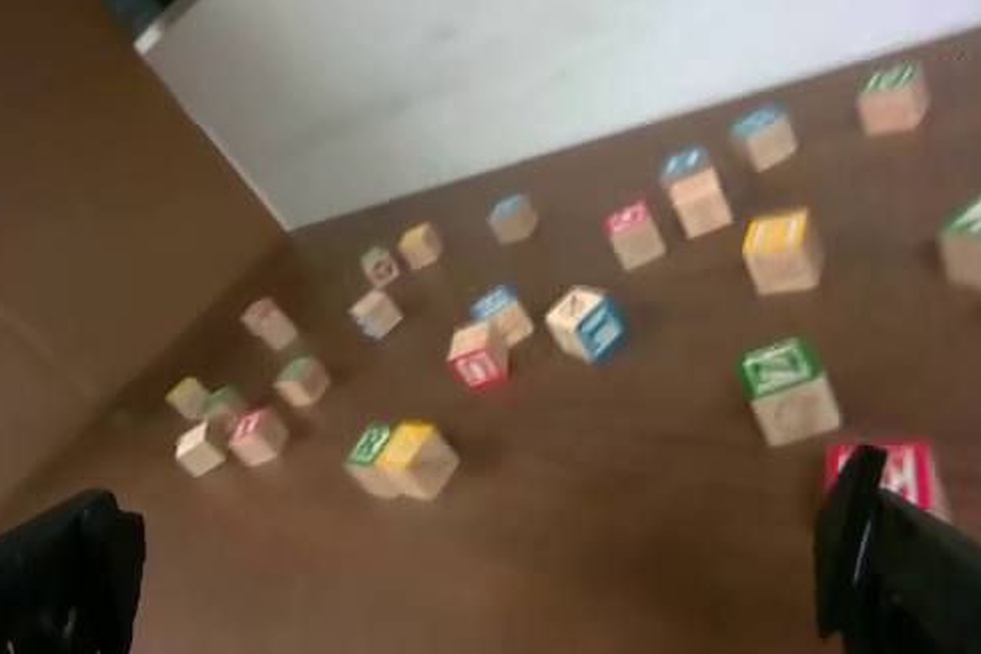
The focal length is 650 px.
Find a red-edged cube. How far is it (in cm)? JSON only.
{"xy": [478, 346], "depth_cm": 43.5}
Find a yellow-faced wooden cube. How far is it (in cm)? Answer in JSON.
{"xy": [781, 243], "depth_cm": 34.9}
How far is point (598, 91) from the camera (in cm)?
66.8
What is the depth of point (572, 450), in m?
0.354
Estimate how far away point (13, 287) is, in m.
0.873
